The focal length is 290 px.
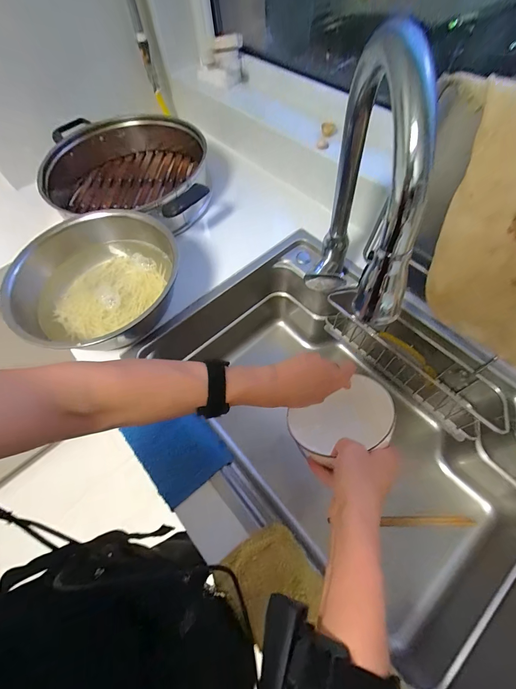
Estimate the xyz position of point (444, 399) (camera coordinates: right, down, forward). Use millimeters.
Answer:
(326, 96, 515)

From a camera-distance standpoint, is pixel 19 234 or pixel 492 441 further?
pixel 19 234

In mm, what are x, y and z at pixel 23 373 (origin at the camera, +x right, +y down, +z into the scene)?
(-182, 23, 227)

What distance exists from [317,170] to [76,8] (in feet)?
1.462

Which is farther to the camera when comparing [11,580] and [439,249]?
[439,249]

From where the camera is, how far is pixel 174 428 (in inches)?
18.01

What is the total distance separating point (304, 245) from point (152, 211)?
0.314 meters

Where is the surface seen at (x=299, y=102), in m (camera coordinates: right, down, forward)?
(0.102, -0.605, 0.735)

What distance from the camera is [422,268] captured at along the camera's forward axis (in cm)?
43.9

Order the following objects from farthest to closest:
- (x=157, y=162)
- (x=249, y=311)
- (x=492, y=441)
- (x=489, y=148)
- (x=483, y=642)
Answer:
(x=157, y=162) → (x=249, y=311) → (x=492, y=441) → (x=483, y=642) → (x=489, y=148)

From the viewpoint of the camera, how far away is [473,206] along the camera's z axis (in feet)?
1.191

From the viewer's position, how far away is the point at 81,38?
51.2 cm

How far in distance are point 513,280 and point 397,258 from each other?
0.239 metres

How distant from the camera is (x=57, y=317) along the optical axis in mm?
531

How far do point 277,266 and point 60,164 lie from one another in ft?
1.869

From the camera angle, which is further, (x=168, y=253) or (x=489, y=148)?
(x=168, y=253)

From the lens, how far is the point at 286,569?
1.203 ft

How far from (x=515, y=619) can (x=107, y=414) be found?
58.1 centimetres

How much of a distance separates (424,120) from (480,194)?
0.727 feet

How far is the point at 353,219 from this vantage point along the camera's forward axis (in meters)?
0.598

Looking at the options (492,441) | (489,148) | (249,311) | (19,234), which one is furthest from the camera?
(19,234)

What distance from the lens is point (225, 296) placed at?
59.0cm

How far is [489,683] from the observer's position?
0.353 meters
